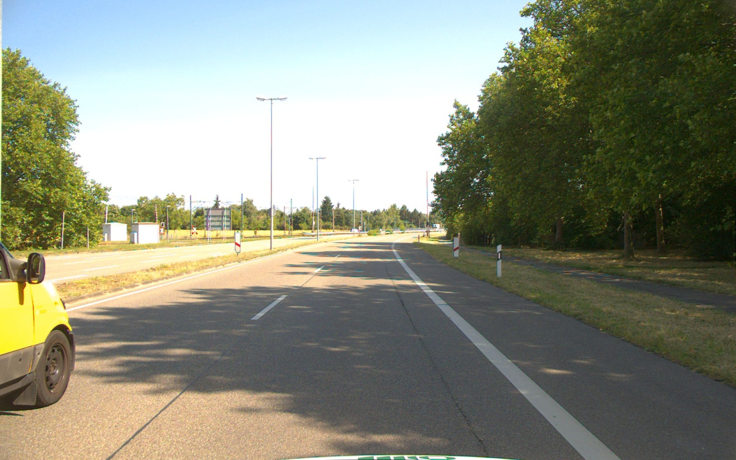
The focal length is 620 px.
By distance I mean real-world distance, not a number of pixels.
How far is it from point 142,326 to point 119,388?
4031 millimetres

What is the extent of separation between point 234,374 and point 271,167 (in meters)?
37.2

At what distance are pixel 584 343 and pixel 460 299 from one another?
5.33 metres

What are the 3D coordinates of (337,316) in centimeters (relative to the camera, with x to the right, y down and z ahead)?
(-66, 154, 1110)

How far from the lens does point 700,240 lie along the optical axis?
1364 inches

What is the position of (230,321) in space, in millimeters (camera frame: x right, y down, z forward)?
(-2407, 1529, 10383)

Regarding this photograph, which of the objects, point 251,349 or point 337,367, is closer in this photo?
point 337,367

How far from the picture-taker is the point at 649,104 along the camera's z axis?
67.6 feet

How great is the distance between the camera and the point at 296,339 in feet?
29.0

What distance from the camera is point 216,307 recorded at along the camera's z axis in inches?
485

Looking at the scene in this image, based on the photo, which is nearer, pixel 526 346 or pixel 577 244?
pixel 526 346

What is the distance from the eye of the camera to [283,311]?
11.7m

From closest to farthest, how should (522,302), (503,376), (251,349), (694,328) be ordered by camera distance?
(503,376) < (251,349) < (694,328) < (522,302)

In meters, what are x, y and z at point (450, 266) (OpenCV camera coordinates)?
(3.35, 1.69, 27.19)

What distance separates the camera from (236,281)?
1843cm

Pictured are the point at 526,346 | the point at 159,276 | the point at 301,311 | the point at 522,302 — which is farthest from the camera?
the point at 159,276

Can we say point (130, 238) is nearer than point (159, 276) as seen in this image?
No

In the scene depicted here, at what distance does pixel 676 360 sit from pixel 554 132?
101 feet

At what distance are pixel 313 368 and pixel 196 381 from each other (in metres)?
1.28

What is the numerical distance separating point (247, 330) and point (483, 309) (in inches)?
194

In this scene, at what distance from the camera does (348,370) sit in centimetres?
689

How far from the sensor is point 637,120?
19996mm

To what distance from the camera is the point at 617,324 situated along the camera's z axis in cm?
1003
